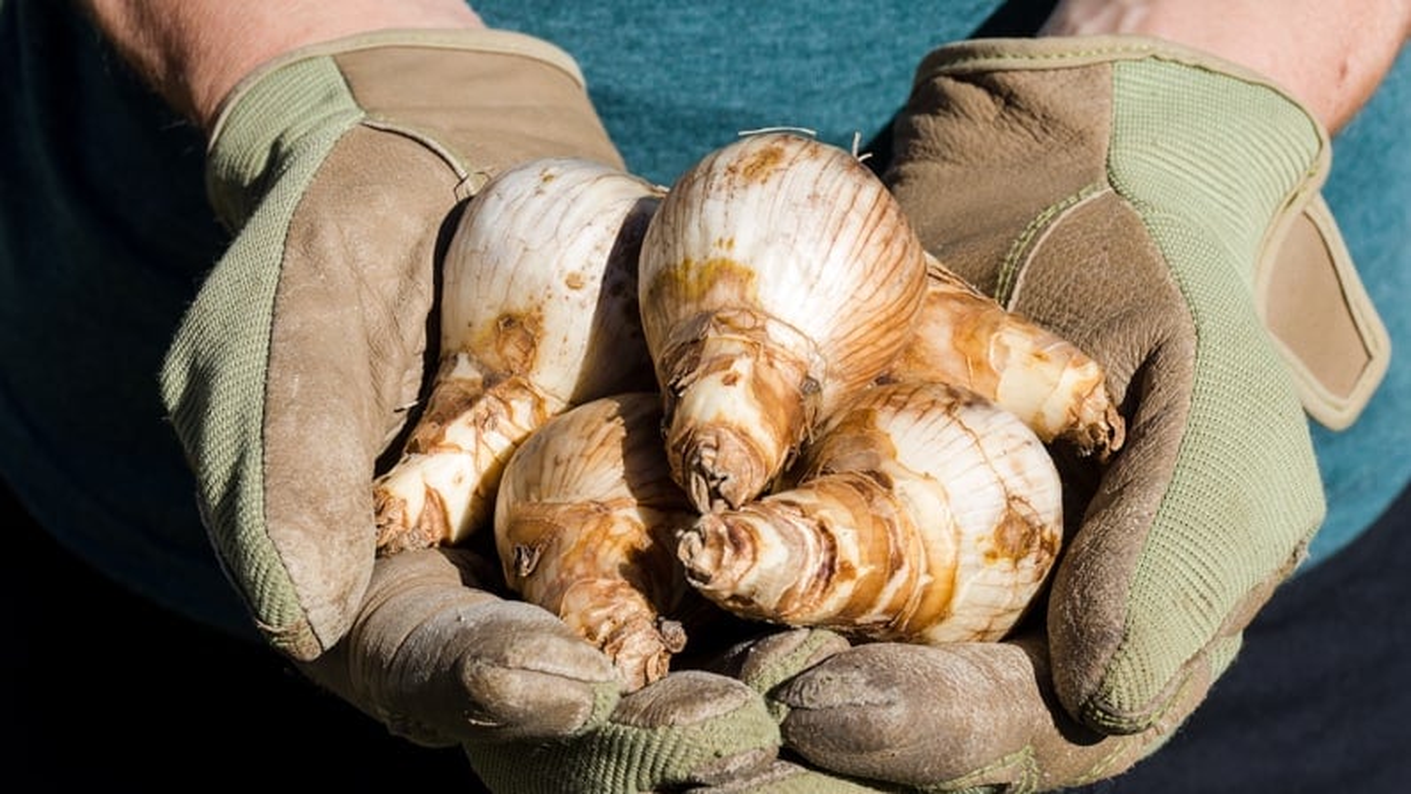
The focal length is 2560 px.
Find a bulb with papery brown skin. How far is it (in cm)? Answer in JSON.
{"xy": [519, 336], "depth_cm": 64.4}
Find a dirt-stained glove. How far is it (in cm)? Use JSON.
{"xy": [354, 377], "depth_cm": 61.4}
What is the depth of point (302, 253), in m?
0.633
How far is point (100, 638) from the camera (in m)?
0.822
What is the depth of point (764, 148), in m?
0.617
